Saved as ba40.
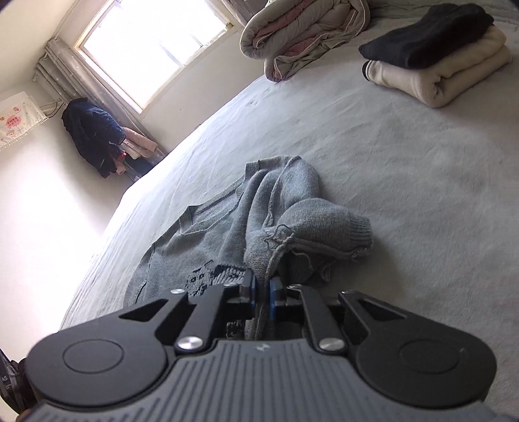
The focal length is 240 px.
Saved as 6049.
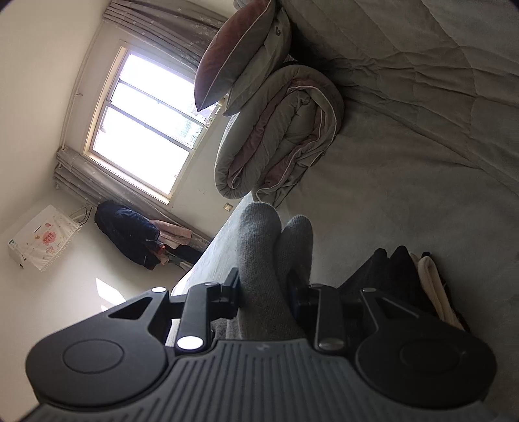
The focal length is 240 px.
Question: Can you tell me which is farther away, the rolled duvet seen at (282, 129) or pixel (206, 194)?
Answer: pixel (206, 194)

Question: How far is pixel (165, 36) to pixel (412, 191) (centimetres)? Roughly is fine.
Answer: 228

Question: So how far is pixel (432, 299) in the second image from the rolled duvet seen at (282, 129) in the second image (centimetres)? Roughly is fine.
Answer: 63

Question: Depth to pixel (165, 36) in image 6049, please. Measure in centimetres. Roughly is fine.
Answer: 157

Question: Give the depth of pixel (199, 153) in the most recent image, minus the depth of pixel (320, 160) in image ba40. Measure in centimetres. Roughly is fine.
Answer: 207

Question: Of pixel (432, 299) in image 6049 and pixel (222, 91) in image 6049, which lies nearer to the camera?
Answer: pixel (432, 299) in image 6049

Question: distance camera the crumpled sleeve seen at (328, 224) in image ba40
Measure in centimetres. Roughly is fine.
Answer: 14

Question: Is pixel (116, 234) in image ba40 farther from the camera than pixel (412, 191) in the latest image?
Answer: Yep

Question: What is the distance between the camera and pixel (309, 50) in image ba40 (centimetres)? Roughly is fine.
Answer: 66

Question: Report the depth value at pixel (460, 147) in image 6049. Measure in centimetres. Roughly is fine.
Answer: 20

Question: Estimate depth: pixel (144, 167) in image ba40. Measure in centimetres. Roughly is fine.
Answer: 241

